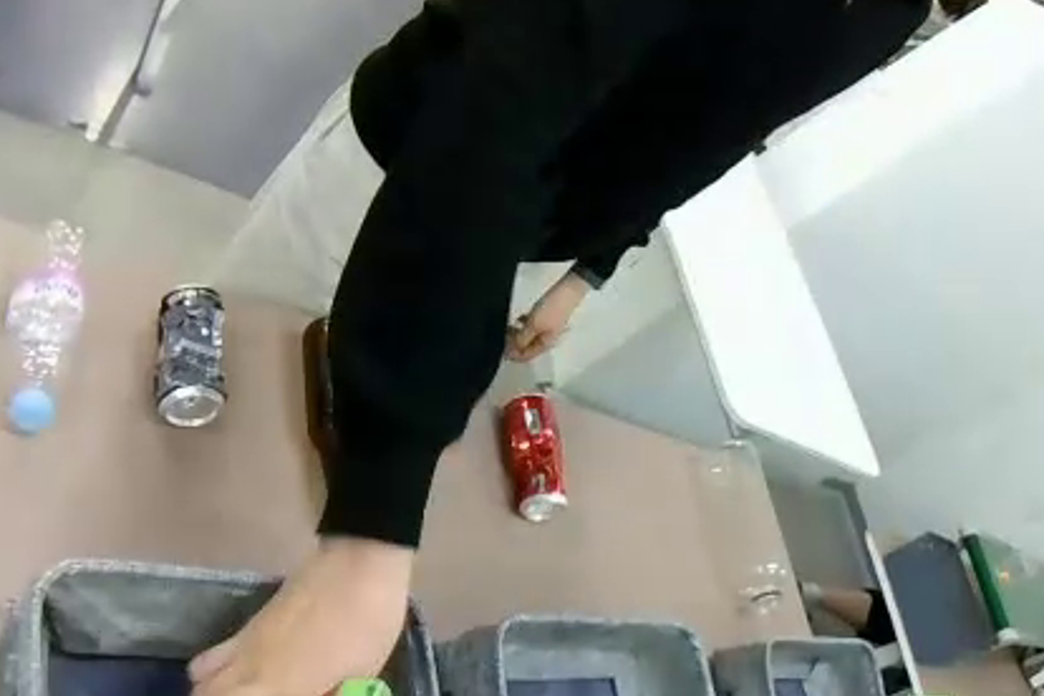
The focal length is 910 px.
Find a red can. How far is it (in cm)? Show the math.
Location: (530, 442)
Edges: (527, 394), (541, 519)
Span in pixels = sqrt((541 - 527)^2 + (519 - 394)^2) = 126 px
Actual span ≈ 13.8 cm
Depth = focal length * actual span / span in pixels = 910 * 13.8 / 126 = 99.7 cm
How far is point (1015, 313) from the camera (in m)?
2.915
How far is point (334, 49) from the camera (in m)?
2.455
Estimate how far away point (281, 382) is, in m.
0.780
